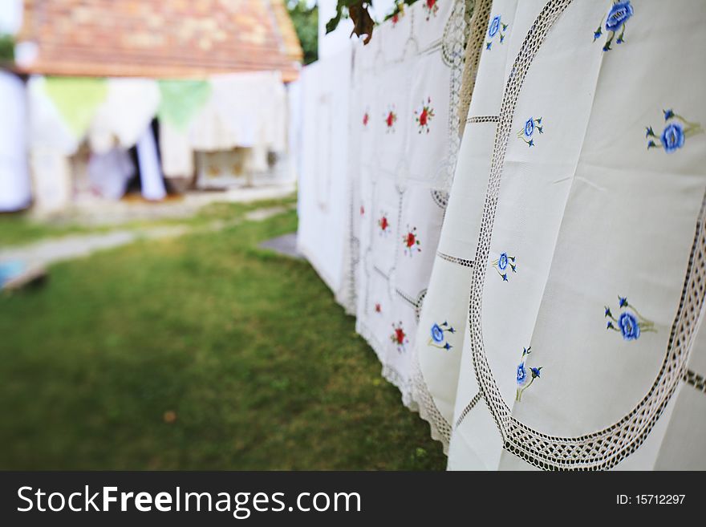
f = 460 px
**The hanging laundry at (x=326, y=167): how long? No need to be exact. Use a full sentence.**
The longest visible dimension of the hanging laundry at (x=326, y=167) is 160 centimetres.

